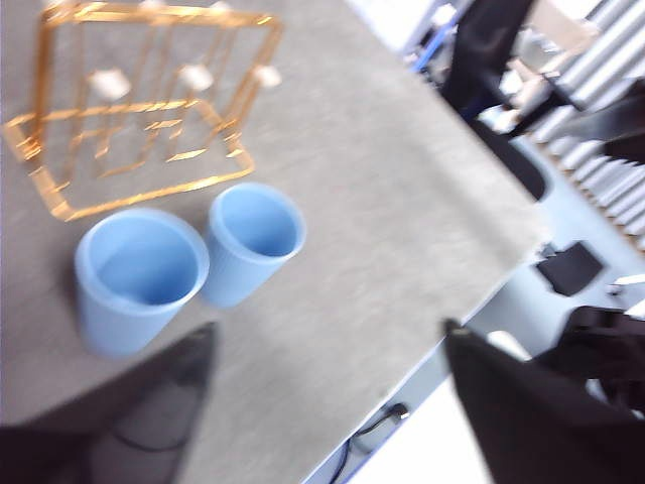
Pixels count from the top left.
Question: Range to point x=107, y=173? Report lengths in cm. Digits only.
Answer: 47.4

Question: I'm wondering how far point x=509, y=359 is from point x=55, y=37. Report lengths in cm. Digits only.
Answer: 63.5

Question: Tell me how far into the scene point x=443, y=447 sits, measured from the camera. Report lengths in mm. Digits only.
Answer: 485

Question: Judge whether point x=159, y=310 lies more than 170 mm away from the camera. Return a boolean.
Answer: True

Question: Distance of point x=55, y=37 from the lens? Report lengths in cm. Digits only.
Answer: 54.6

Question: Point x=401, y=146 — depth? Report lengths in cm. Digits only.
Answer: 79.8

